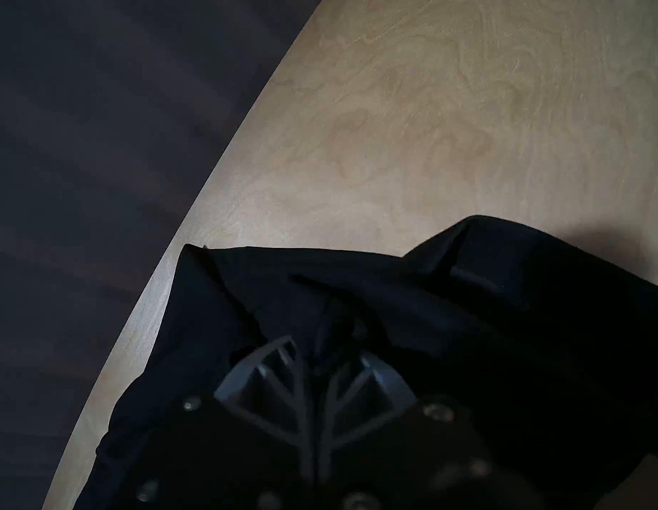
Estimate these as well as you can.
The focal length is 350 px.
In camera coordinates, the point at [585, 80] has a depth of 17.6cm.
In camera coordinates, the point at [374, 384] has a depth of 9.5cm.
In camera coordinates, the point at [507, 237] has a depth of 14.5cm.
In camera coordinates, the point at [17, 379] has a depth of 70.7cm.
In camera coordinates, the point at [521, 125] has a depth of 18.9cm.
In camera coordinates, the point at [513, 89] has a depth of 19.7cm.
